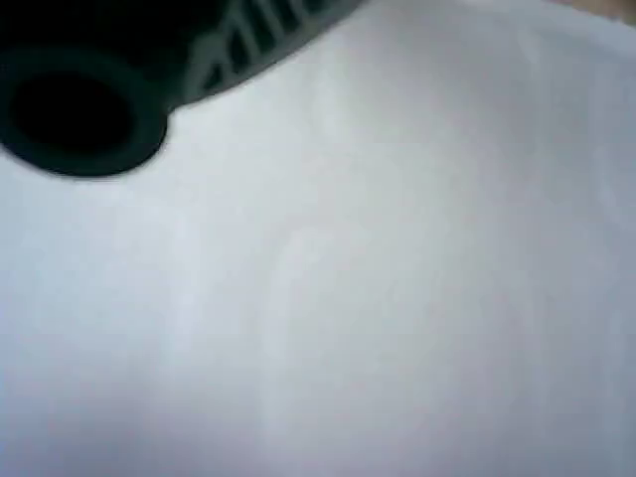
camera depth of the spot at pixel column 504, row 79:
17.0 centimeters
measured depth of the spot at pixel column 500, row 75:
17.0 centimeters
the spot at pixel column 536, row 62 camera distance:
16.7 centimeters
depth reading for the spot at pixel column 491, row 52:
16.6 centimeters
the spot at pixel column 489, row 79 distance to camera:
17.1 centimeters
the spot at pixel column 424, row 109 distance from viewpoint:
17.6 centimeters
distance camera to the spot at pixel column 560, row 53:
16.5 centimeters
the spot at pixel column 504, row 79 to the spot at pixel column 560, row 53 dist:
2.1 centimeters
